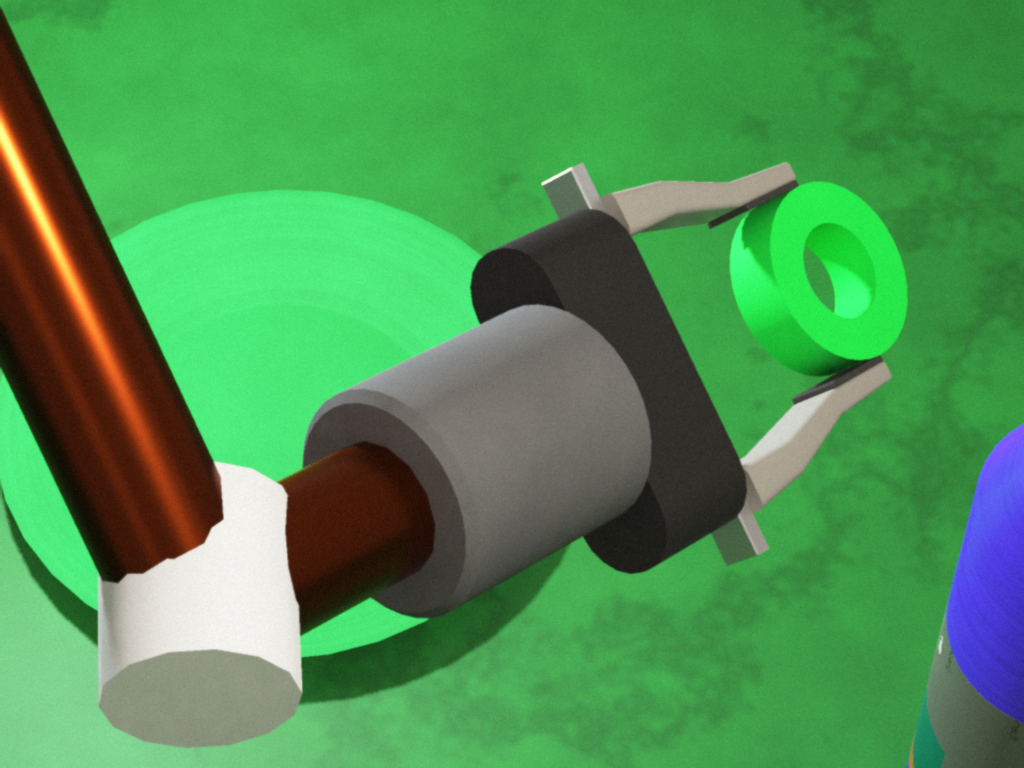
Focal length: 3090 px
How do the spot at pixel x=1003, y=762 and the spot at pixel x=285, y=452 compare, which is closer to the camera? the spot at pixel x=1003, y=762
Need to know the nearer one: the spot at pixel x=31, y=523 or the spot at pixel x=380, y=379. the spot at pixel x=380, y=379
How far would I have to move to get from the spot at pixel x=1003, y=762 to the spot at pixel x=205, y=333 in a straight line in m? ~0.43 m
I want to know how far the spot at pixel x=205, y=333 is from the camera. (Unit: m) ~1.37 m
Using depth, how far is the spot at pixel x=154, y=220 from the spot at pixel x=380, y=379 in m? ~0.55 m
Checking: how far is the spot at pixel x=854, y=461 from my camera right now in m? ~1.34 m
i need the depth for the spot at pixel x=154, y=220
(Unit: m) ~1.39 m
